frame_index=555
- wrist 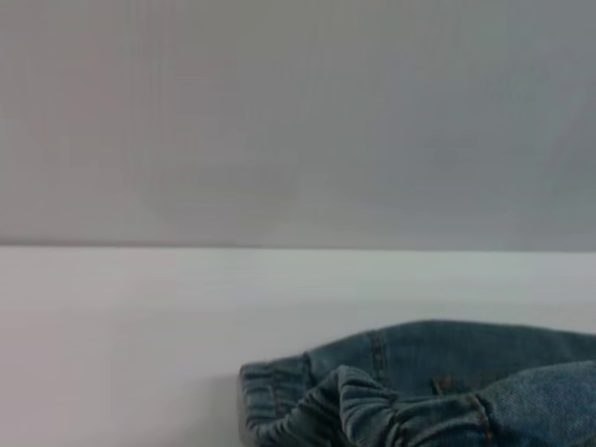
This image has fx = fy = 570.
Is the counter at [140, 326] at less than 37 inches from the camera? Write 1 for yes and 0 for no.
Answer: 1
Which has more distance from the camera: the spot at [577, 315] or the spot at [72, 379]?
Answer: the spot at [577, 315]
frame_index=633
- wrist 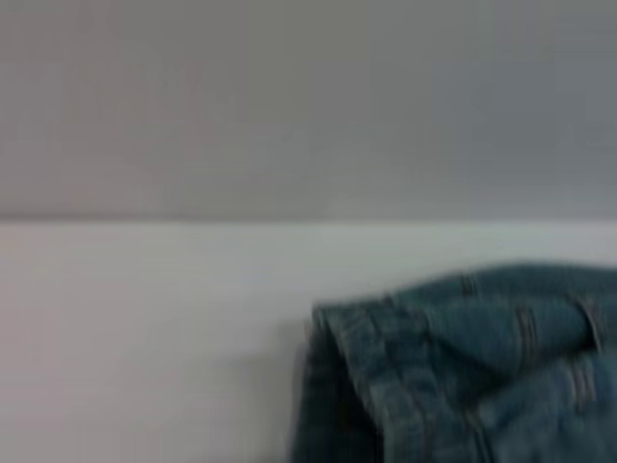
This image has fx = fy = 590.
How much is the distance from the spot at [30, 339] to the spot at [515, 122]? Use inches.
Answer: 12.0 inches
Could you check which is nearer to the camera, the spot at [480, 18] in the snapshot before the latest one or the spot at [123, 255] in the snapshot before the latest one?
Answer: the spot at [480, 18] in the snapshot before the latest one
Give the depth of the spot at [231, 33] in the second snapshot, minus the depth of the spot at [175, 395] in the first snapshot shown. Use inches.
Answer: -1.8 inches
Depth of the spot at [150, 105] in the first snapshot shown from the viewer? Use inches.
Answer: 13.8 inches
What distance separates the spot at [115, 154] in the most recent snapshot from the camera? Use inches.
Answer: 13.7 inches
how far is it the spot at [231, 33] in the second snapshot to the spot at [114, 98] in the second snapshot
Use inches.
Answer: 2.9 inches
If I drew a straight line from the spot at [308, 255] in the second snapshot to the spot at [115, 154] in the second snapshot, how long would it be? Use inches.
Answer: 5.2 inches
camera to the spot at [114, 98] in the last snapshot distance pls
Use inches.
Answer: 12.6 inches
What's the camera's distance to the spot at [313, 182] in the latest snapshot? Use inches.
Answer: 15.0 inches
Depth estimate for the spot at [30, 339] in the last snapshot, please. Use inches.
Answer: 12.1 inches
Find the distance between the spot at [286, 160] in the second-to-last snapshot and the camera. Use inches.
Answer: 15.6 inches
